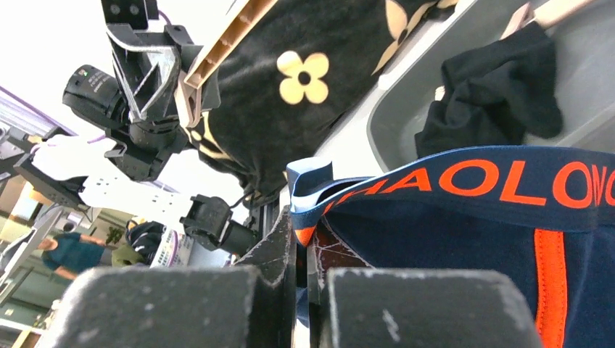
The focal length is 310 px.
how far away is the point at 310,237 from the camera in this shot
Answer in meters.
0.101
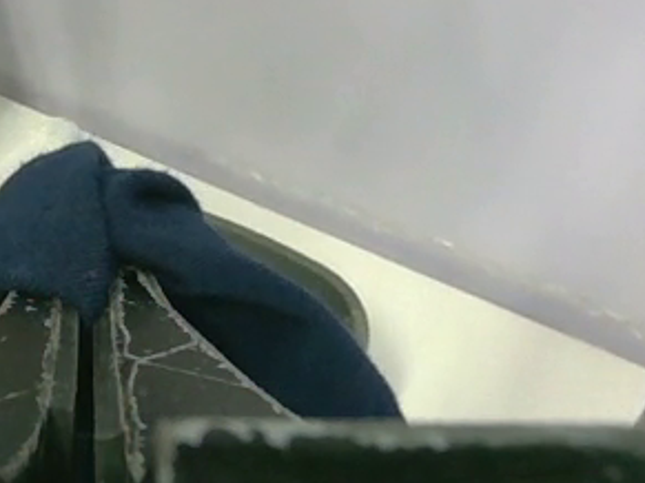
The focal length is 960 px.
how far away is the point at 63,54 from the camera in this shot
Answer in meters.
0.777
